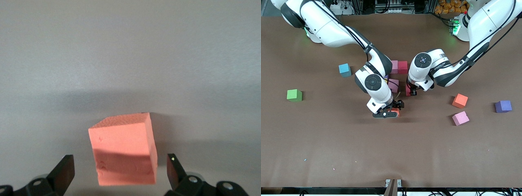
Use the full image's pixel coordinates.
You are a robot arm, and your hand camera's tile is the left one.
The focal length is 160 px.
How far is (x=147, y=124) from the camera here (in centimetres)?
16.9

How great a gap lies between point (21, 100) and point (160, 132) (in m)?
0.216

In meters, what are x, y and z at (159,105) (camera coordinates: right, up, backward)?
(0.036, -0.009, -0.201)

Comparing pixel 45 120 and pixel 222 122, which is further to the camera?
pixel 45 120

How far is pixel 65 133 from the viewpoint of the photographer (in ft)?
0.762

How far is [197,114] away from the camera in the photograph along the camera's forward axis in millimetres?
192

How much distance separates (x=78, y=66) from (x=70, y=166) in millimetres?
133

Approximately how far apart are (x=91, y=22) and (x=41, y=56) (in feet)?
0.295

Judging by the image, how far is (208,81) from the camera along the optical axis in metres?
0.186

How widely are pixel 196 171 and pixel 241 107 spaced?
3.76 inches

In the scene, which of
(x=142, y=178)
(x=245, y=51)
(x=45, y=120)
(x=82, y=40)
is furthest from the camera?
(x=45, y=120)

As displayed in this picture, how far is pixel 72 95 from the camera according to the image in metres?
0.225

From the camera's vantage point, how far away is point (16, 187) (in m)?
0.260

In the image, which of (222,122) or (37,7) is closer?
(222,122)

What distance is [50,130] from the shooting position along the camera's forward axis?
0.778ft

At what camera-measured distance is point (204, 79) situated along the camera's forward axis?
0.187 metres

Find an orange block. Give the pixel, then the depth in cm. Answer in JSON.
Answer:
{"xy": [124, 149], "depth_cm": 15.3}

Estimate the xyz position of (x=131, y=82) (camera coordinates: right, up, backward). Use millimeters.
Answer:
(1, 22, -205)
